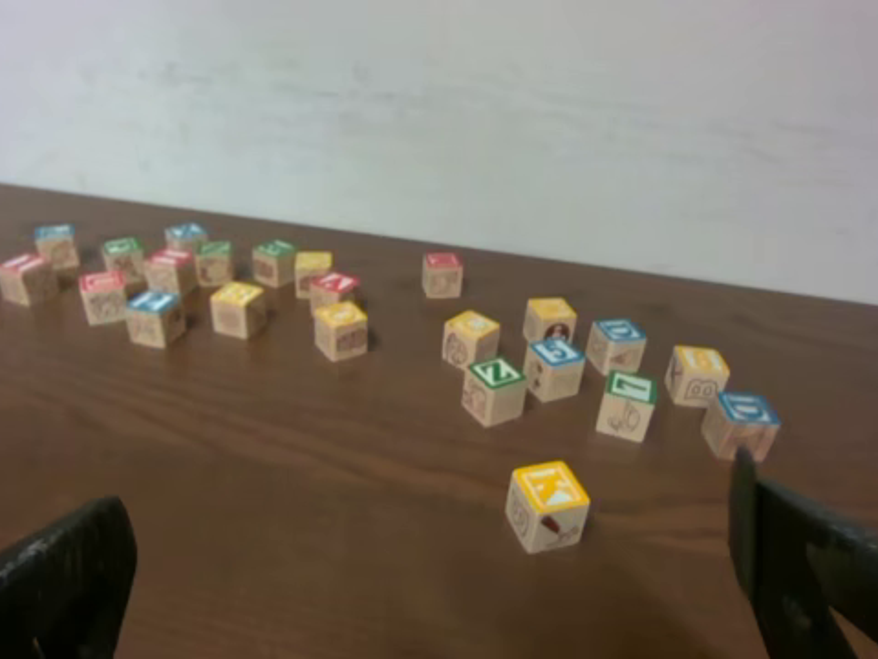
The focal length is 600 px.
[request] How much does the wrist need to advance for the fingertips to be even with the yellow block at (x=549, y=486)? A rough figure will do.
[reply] about 7 in
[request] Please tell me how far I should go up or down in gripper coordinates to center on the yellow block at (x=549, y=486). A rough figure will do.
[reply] 5 in down
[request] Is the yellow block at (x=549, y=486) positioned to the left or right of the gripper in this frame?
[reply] right
